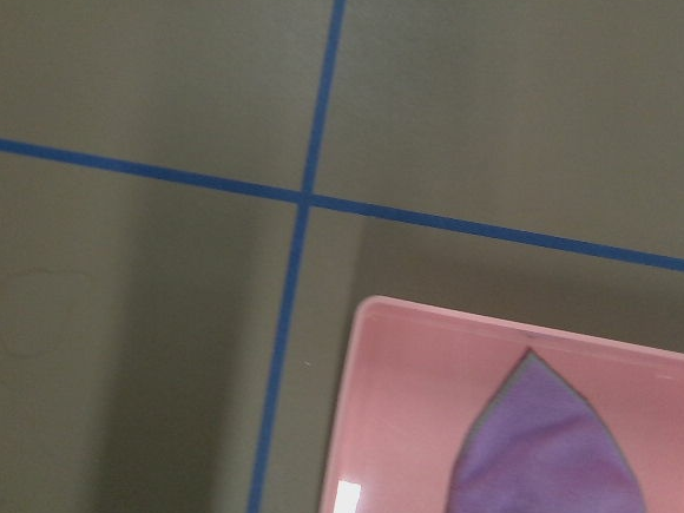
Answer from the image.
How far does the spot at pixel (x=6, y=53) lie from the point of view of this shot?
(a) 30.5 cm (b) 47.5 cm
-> b
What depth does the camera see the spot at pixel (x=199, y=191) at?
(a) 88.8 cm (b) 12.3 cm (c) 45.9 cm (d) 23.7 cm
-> c
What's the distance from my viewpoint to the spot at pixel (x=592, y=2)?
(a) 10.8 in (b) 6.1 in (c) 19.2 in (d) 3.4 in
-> c
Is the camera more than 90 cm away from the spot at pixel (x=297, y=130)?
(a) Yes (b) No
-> b
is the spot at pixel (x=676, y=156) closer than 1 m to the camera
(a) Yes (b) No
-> a
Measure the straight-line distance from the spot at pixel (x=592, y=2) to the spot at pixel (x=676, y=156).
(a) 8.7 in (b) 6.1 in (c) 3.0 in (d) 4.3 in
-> b
